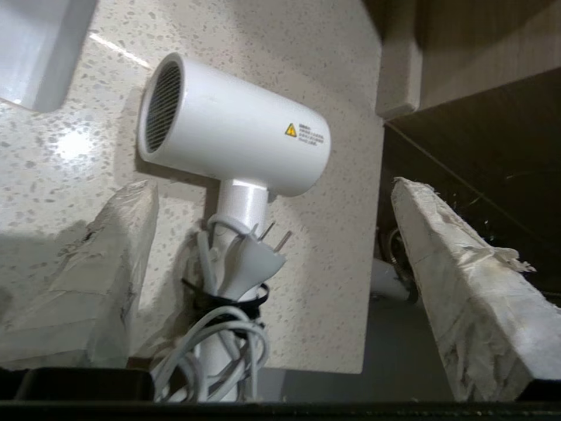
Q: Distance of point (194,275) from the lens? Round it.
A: Around 0.27 m.
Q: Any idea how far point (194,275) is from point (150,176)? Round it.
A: Around 0.08 m.
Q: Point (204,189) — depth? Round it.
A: Around 0.29 m.
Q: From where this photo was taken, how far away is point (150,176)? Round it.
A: Around 0.26 m.
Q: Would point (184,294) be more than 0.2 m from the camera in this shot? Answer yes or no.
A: Yes.
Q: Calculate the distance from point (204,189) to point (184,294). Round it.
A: Around 0.08 m.
